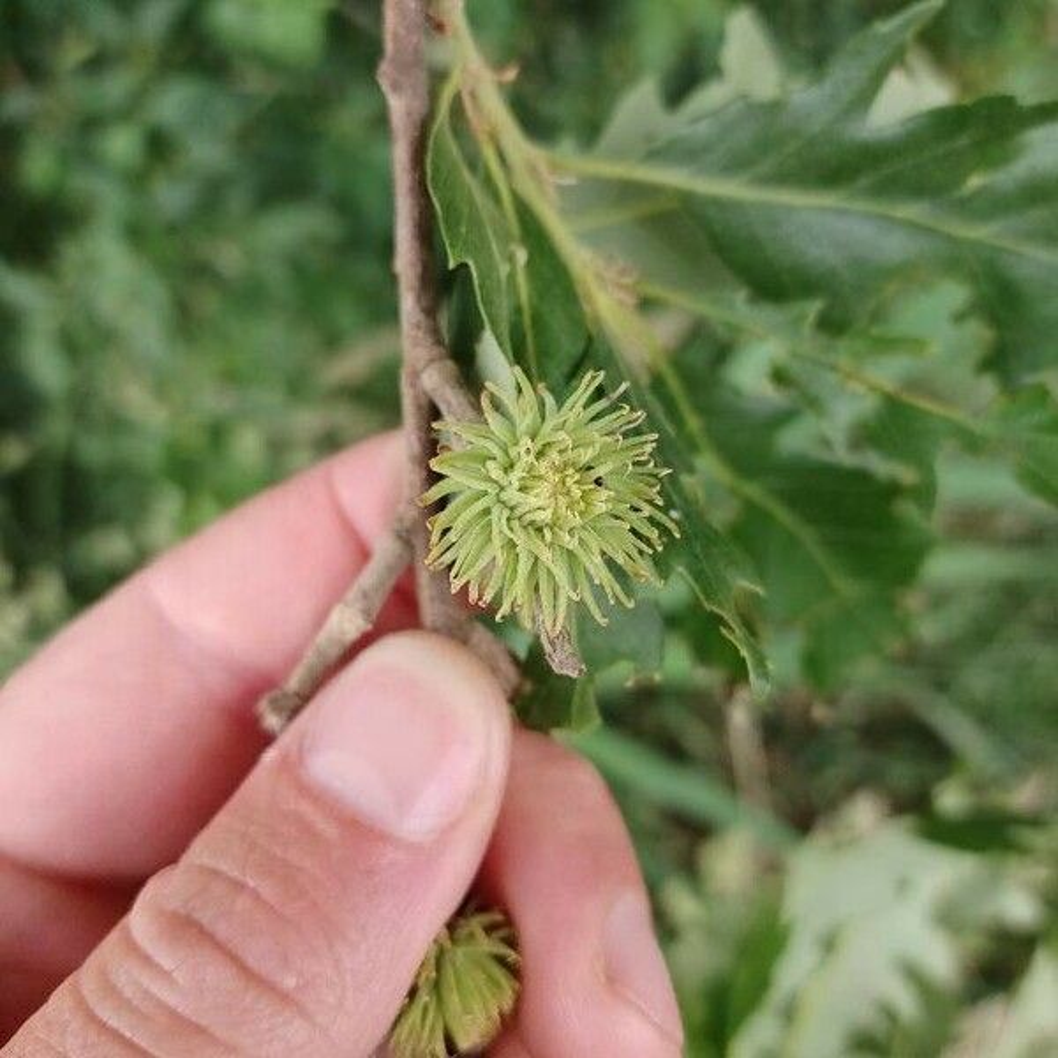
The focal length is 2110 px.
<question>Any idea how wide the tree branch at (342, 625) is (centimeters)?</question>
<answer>~0.4 centimetres</answer>
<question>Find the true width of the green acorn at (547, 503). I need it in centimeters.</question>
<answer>~2.2 centimetres</answer>
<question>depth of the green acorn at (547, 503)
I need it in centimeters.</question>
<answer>~17.9 centimetres</answer>
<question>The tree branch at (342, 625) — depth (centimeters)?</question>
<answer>~20.3 centimetres</answer>
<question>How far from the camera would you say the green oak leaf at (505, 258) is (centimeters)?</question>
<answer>~19.5 centimetres</answer>
